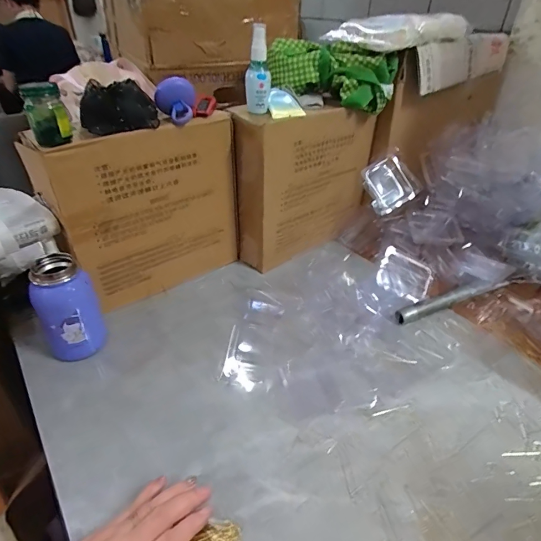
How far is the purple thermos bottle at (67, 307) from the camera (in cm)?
52.0
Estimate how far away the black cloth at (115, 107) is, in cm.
52.2
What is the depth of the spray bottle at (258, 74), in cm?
59.7
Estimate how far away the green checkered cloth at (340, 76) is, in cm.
67.5
